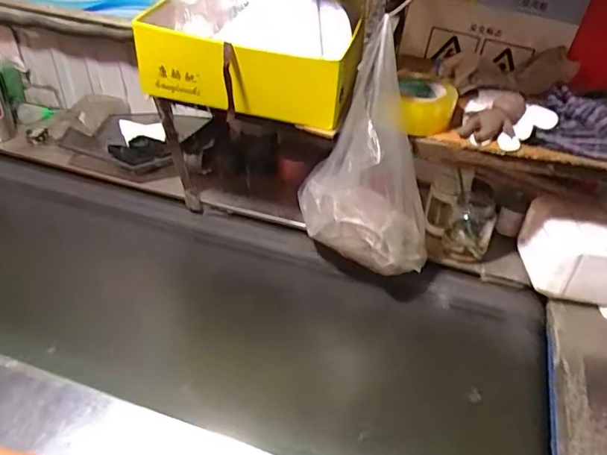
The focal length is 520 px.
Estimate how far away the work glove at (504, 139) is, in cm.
84.0
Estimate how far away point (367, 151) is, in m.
0.778
